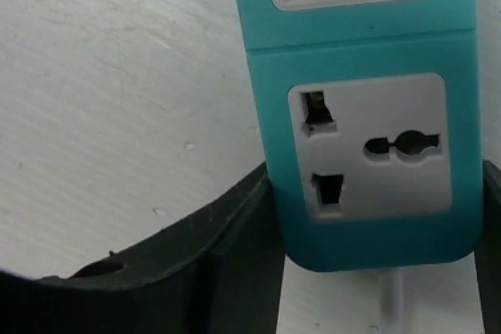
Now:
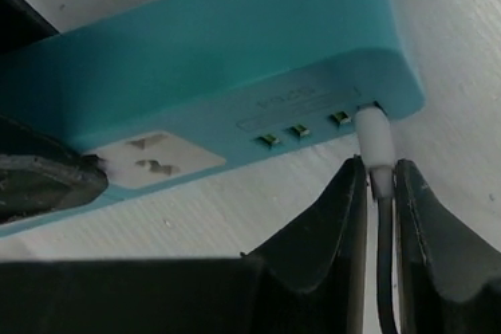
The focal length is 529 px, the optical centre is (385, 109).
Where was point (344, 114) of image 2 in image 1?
moved
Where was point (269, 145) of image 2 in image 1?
moved
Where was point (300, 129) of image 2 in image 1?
moved
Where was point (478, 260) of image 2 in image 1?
on the gripper
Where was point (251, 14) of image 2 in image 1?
moved
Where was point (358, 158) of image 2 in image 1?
on the gripper
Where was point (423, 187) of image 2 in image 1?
on the gripper
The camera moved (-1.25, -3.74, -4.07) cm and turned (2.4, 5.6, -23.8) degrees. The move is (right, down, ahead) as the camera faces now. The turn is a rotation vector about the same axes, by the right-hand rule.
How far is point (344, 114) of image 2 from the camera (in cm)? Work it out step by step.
In image 1: it moved, so can't triangulate
Depth by eye ~ 14.1 cm
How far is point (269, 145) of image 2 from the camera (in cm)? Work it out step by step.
In image 1: it moved, so can't triangulate
Depth by eye ~ 14.6 cm
